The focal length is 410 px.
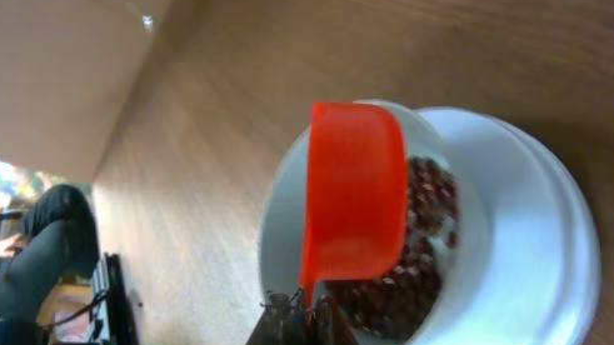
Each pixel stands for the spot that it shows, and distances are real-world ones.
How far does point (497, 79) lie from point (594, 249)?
11.3 cm

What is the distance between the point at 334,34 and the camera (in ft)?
1.223

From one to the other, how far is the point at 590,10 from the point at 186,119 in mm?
506

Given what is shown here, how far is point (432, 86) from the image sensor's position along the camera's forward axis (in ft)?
0.893

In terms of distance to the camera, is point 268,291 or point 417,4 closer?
point 268,291

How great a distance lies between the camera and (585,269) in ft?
0.526

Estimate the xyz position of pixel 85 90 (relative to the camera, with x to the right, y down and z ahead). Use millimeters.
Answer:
(-476, -176, 868)

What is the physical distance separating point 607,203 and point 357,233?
0.482 feet

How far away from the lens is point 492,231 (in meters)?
0.172

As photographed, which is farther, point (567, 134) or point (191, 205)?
point (191, 205)

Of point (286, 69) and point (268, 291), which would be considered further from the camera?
point (286, 69)

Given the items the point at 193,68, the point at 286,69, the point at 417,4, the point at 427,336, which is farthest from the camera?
the point at 193,68

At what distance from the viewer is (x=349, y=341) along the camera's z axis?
2.77 inches

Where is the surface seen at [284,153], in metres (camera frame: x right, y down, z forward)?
(-0.021, -0.018, 0.382)

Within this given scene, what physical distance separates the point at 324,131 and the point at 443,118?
0.410ft

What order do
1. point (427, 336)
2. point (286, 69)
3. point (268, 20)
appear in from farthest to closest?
point (268, 20), point (286, 69), point (427, 336)

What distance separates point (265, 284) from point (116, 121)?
32.72 inches

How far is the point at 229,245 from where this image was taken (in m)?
0.412

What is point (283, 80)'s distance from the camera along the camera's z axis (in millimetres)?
419

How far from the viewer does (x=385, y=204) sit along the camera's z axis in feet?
0.332

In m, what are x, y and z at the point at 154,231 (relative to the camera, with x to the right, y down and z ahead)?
(-0.215, 0.084, 0.574)

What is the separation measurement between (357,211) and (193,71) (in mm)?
584

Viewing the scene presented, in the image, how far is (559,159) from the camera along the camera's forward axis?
0.200 m
